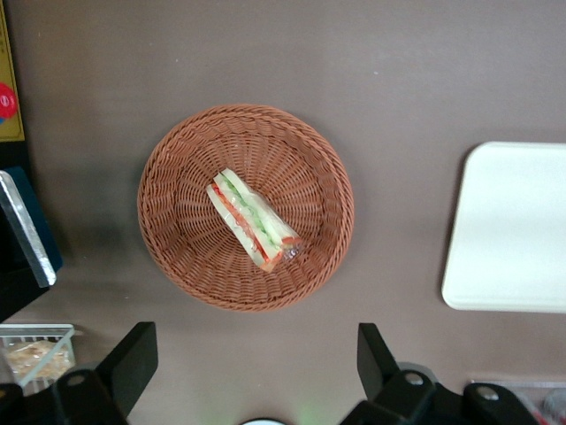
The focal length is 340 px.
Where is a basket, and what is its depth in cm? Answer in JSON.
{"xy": [169, 177], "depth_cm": 47.7}
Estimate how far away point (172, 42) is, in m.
0.450
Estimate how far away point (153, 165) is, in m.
0.442
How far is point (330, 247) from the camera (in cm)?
48.8
